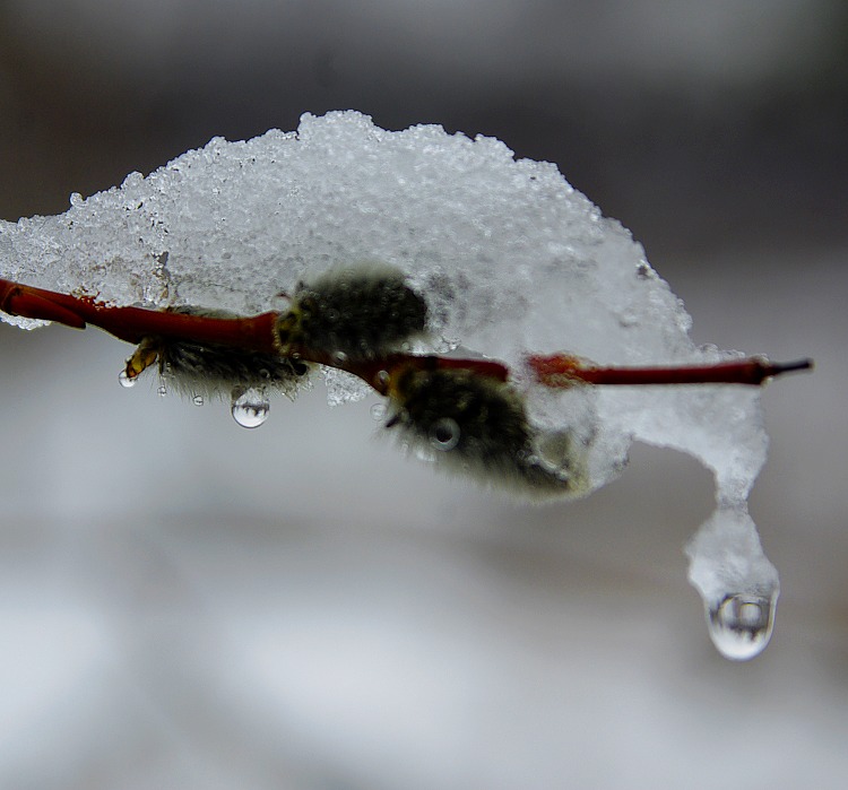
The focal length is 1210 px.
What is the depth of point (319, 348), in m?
0.075
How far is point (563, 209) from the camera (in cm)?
8.0
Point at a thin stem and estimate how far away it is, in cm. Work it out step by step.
Position in the image: (368, 370)
Endpoints: (0, 307), (803, 370)
Size in the image = √((803 - 0)² + (370 - 307)²) = 805 px
Actual size ≈ 5.2 cm
Depth = focal length × actual size / size in the image = 1210 × 5.2 / 805 = 7.8 cm
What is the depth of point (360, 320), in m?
0.074
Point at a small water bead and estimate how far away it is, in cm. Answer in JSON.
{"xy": [742, 625], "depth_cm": 7.7}
